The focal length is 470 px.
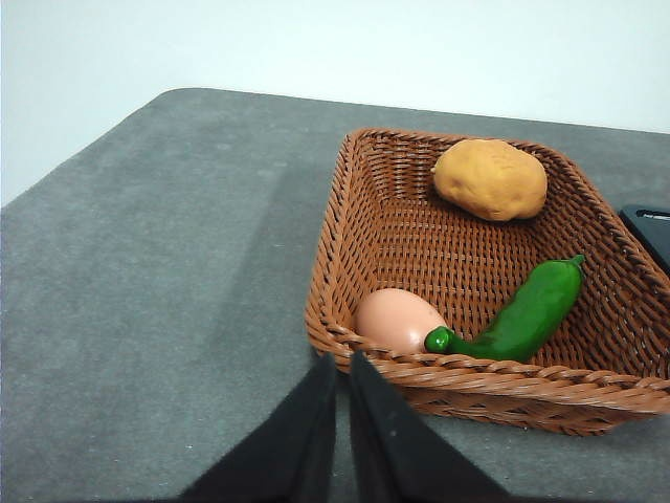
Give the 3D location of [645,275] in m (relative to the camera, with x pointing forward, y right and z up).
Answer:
(0.270, 0.171, -0.013)

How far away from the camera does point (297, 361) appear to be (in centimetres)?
27.5

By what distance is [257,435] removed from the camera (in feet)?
0.272

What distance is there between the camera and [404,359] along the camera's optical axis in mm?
212

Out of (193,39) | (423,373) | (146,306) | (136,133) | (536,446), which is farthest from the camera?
(193,39)

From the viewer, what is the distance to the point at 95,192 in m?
0.422

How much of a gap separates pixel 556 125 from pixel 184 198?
54.9cm

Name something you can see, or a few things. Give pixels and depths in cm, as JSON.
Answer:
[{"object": "pink egg", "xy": [398, 320], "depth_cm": 24.8}, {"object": "green pepper", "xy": [523, 312], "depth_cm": 27.2}, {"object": "orange-yellow fruit", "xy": [491, 178], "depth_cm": 37.0}]

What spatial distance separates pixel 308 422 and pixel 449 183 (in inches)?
12.90

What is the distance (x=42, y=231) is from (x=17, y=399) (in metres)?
0.169

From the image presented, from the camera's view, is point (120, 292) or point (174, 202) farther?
point (174, 202)

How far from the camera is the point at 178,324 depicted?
0.293 m

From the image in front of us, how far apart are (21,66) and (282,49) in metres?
0.376

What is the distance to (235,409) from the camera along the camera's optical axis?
0.803ft

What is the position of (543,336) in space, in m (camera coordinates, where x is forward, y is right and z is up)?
(0.269, 0.113, -0.048)

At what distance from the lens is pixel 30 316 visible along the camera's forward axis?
0.946 feet

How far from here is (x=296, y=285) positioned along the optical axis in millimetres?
334

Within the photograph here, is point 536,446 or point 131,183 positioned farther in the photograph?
point 131,183
